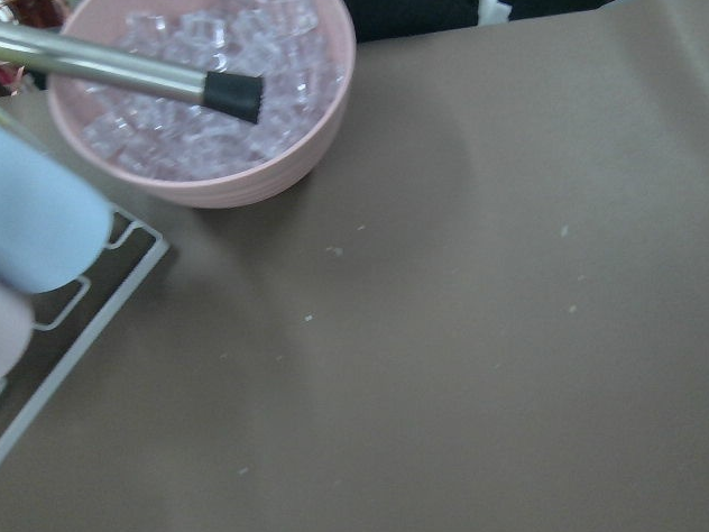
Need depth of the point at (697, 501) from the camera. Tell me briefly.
Estimated at 12.2 inches.
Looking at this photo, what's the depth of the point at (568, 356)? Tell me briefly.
Approximately 13.7 inches.
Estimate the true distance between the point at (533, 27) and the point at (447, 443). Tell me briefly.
Estimated: 13.7 inches.
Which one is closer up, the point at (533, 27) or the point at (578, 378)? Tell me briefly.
It looks like the point at (578, 378) is nearer.
